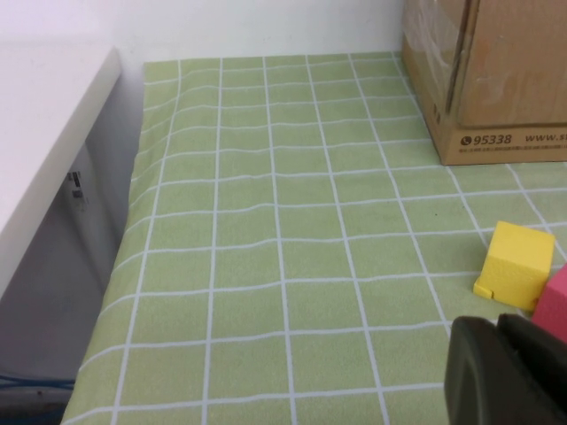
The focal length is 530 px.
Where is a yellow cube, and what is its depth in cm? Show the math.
Location: (515, 274)
Edges: (504, 303), (527, 228)
Apparent span = √((527 − 504)² + (303 − 228)²) = 78 px
Actual span ≈ 4.9 cm
Distance = focal length × actual span / apparent span = 530 × 4.9 / 78 = 33.3 cm
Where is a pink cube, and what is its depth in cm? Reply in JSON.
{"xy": [550, 316], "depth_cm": 31.8}
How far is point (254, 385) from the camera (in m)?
0.31
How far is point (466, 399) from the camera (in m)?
0.10
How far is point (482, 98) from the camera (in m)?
0.41
